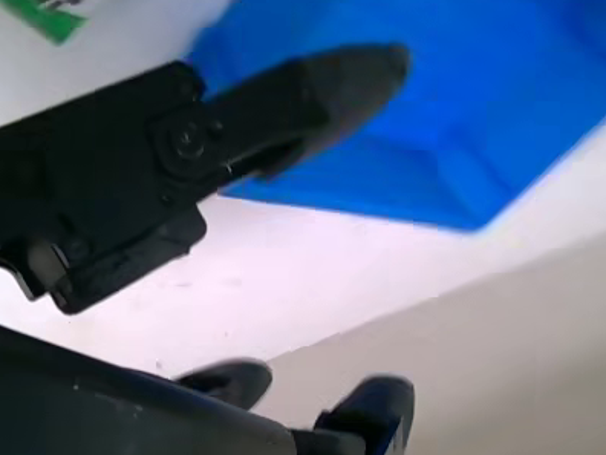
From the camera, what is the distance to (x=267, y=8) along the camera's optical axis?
10.56 inches

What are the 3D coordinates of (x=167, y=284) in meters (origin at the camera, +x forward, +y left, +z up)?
(0.424, 0.097, -0.041)

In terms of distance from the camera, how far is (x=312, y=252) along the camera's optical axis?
47.7cm

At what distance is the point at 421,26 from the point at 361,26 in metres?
0.04

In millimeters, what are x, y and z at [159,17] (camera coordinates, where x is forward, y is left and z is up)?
(280, 66, 96)

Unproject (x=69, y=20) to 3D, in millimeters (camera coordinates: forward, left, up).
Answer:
(238, 93, 82)

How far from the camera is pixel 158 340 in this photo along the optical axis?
486 mm

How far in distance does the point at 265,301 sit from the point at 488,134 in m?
0.22

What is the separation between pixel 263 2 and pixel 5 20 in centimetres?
11.0

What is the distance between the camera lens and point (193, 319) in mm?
482

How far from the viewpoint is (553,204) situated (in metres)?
0.61

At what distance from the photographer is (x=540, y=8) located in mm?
373

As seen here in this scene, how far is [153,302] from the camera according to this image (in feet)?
1.43

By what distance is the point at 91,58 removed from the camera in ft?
0.92

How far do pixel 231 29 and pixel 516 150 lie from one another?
0.22 metres

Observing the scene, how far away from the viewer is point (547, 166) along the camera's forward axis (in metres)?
0.40

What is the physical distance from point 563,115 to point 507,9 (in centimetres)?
7.7

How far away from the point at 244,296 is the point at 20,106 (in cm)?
25.0
